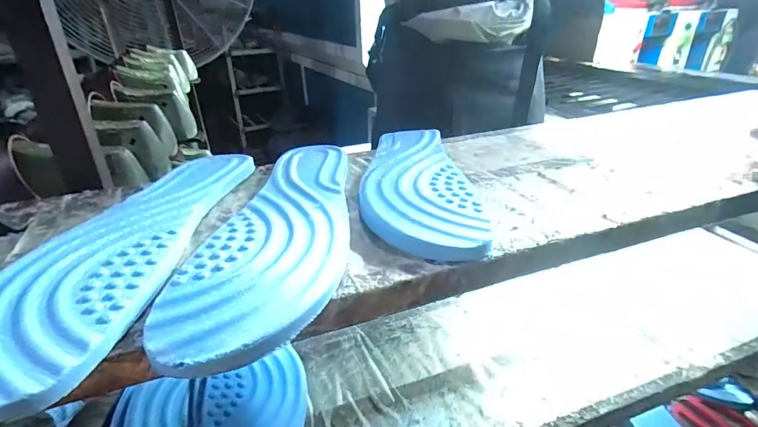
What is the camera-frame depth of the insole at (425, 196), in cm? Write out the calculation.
Edges: (359, 213), (488, 214)
Actual size parallel to the image plane ≈ 9.8 cm
Apparent size = √((488 − 359)² + (214 − 213)²) = 129 px
Focal length ≈ 400 px
Depth = focal length × actual size ÷ apparent size = 400 × 9.8 ÷ 129 = 30.4 cm
